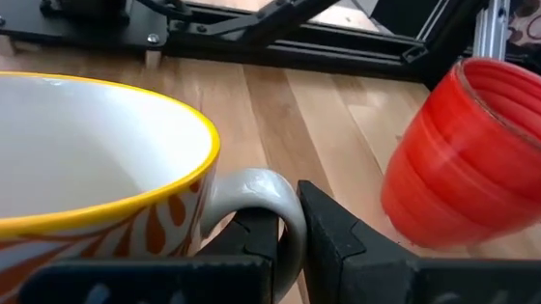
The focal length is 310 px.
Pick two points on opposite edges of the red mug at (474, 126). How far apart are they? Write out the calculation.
Physical size ≈ 10.6 cm
Opposite edges: (474, 58), (474, 242)
Size in the image = 242 - 58 = 184 px
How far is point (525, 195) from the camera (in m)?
0.144
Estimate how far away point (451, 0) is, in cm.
31.9
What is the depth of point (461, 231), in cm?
17.7
